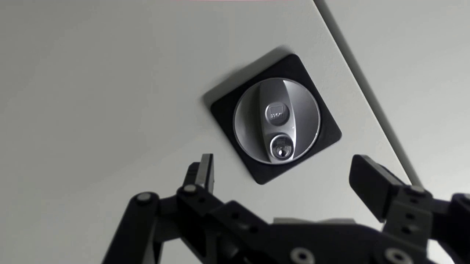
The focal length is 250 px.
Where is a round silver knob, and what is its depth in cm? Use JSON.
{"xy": [277, 121], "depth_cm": 20.6}
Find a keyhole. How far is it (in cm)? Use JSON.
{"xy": [282, 151], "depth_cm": 21.0}
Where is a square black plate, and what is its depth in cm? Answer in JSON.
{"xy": [224, 109], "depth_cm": 21.6}
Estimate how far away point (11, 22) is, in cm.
20.4
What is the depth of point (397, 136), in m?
0.22
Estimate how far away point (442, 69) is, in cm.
21.4
